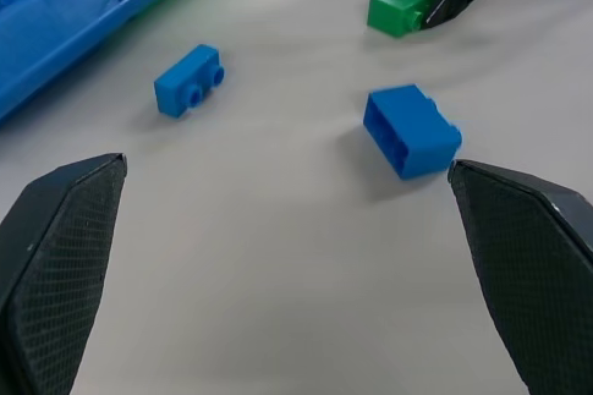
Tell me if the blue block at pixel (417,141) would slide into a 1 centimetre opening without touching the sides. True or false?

False

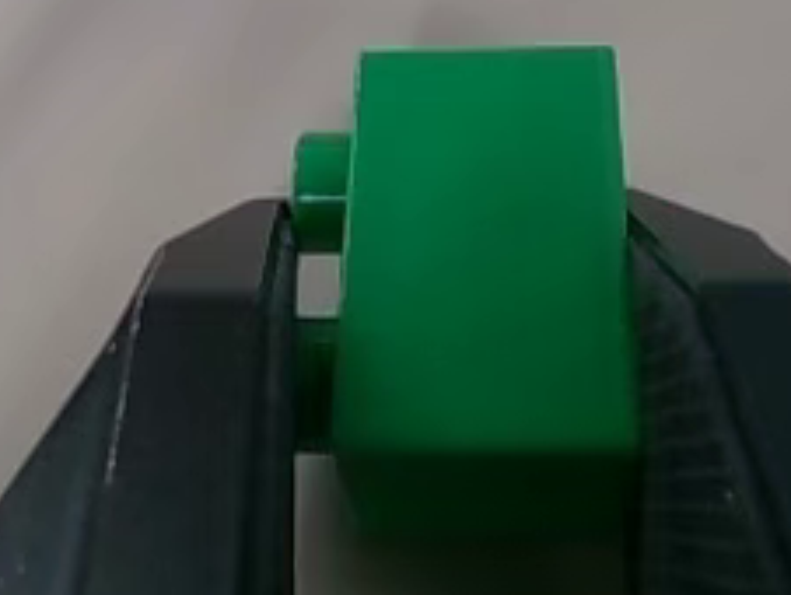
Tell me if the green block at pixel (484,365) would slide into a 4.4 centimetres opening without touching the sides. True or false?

True

